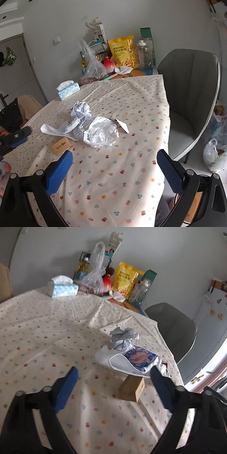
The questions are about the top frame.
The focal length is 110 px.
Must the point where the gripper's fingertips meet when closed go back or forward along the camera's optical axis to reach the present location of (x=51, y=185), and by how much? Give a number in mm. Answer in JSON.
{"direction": "back", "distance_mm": 70}

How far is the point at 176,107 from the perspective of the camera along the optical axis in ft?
2.227

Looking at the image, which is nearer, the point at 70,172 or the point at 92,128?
the point at 70,172

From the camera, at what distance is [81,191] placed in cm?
14.3

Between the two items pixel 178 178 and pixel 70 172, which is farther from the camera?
pixel 70 172

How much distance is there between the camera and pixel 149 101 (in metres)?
0.327

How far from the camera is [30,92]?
4.760 ft

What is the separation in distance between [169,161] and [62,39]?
151.7cm

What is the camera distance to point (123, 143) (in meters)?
0.215

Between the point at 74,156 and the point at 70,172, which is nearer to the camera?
the point at 70,172

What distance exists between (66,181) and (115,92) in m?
0.381

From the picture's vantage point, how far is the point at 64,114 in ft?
1.314

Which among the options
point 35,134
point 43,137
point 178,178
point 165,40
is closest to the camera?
point 178,178

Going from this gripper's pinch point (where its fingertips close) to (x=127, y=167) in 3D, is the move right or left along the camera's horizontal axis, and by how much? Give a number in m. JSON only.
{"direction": "right", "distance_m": 0.021}

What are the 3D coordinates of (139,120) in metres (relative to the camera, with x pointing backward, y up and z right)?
(-0.265, -0.017, 0.064)

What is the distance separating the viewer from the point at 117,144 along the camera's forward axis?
0.218 m

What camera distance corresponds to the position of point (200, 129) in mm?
433

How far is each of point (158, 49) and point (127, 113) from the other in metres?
0.843

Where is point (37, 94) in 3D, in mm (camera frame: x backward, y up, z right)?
(-1602, 379, -1407)

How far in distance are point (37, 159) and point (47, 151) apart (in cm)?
3.9

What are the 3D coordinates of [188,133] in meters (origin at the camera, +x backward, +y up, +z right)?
(-0.505, -0.110, 0.437)

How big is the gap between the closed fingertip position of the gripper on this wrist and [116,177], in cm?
6.8

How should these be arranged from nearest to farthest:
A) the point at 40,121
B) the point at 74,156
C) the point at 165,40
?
the point at 74,156 → the point at 40,121 → the point at 165,40

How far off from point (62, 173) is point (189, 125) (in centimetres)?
71.0

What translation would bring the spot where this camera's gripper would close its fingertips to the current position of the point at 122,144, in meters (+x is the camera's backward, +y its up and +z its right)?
(-0.088, -0.020, 0.016)

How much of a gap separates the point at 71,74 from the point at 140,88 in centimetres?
117.8

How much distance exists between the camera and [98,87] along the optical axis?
0.582m
